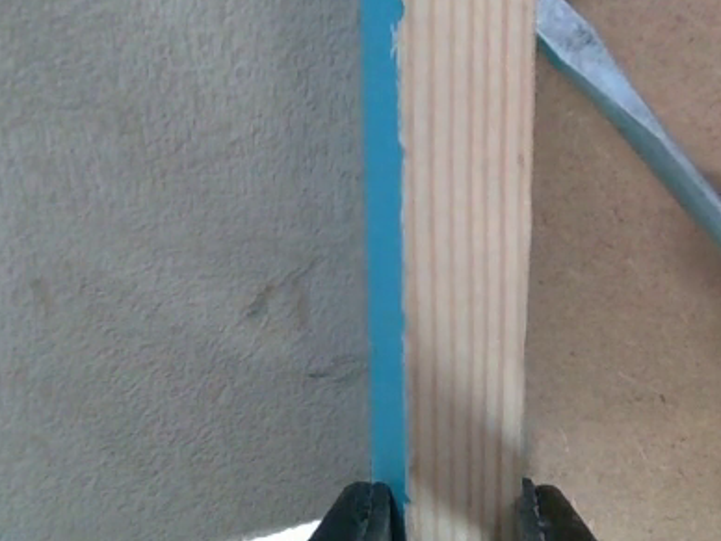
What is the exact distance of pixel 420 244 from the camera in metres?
0.07

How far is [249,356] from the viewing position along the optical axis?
0.10m

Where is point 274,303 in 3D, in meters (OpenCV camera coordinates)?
(-0.011, 0.004, 0.095)

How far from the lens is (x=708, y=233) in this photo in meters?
0.10

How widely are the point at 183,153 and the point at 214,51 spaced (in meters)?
0.01

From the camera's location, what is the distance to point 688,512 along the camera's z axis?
11.0cm

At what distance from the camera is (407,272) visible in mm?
75

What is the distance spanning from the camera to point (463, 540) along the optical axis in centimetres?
7.3

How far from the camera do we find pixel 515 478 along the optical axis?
0.08 m

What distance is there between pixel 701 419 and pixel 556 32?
0.206ft

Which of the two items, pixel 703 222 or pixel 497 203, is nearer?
pixel 497 203

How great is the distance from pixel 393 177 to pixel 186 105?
27 mm

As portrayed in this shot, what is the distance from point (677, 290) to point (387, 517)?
0.05 metres

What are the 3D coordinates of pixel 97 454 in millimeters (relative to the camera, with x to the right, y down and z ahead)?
(-33, 23, 95)

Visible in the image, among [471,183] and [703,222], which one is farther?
[703,222]

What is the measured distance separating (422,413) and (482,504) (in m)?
0.01

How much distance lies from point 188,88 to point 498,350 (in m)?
0.05

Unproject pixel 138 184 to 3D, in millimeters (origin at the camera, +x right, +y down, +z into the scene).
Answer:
(-26, -10, 89)

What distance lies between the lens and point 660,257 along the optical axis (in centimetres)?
9.9

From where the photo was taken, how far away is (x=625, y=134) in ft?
0.30
